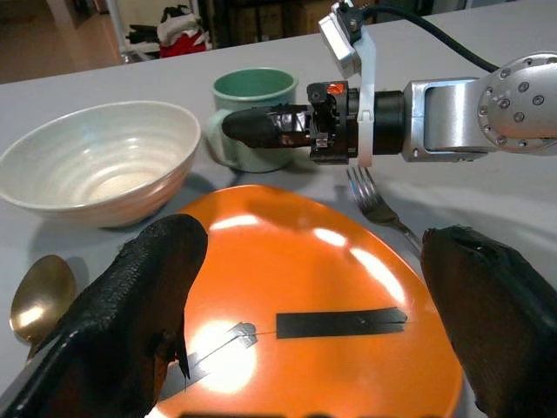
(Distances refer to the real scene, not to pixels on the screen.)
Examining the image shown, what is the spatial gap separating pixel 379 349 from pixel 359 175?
0.18 meters

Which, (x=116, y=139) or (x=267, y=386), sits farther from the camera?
(x=116, y=139)

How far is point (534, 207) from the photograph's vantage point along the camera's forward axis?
31.3 cm

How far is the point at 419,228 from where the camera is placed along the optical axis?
0.30m

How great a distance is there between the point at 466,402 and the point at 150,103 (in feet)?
1.13

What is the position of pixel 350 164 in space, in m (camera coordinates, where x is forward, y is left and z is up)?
(0.367, -0.071, 0.048)

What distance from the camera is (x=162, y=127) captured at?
0.34 metres

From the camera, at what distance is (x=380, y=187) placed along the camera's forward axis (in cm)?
34.0

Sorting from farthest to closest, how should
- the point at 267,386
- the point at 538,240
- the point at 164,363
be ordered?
the point at 538,240
the point at 267,386
the point at 164,363

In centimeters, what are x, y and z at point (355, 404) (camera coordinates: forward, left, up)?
(19.8, -4.1, -10.8)

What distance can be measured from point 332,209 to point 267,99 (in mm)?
116

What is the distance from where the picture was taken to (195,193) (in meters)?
0.35

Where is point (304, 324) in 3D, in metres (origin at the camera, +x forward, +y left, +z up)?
(0.234, -0.015, -0.075)

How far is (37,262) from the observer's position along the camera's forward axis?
259 millimetres

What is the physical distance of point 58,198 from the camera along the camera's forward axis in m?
0.30

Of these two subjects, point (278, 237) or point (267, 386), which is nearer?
point (267, 386)

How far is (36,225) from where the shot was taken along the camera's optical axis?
1.039ft

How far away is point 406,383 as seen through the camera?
203 millimetres

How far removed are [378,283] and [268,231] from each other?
0.10 metres

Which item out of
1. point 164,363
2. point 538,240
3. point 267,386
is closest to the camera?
point 164,363

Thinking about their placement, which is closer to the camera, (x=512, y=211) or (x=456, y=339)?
(x=456, y=339)

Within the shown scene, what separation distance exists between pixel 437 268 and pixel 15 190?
307mm

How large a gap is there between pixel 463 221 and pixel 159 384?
0.29 m
